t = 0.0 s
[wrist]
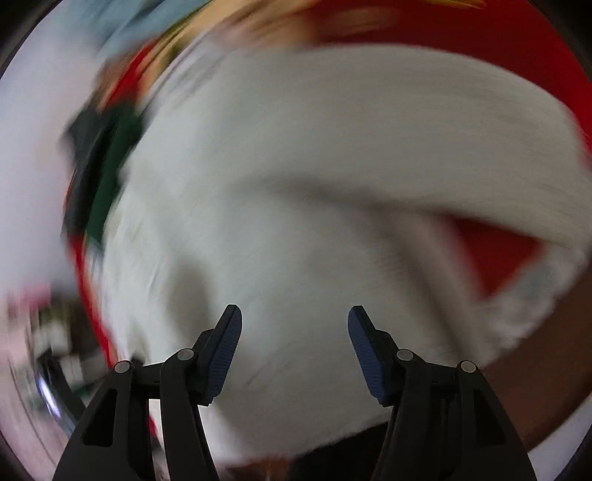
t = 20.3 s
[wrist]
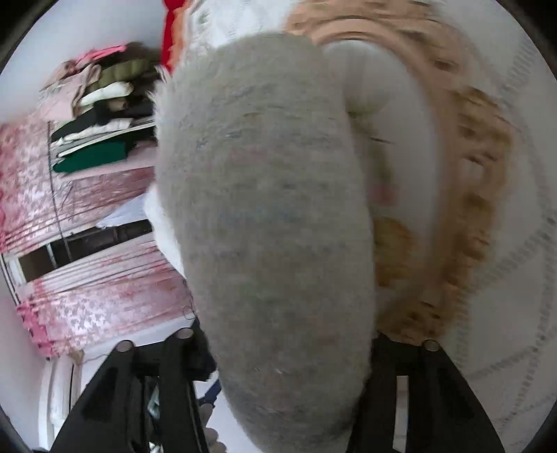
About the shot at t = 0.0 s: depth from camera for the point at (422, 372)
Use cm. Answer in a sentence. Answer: The camera's distance to the point at (422, 372) comes out to 6 centimeters.
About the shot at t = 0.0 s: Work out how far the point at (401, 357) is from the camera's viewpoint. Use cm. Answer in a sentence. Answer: The camera sees the point at (401, 357) at a depth of 7 centimeters.
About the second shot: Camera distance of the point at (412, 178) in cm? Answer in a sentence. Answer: The camera sees the point at (412, 178) at a depth of 8 centimeters.
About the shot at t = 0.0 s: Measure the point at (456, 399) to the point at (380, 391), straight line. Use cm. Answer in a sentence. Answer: The Euclidean distance from the point at (456, 399) to the point at (380, 391) measures 3 centimeters.
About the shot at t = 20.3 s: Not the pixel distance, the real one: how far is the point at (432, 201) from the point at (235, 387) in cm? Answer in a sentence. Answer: Measured point to point, the point at (432, 201) and the point at (235, 387) are 11 centimeters apart.
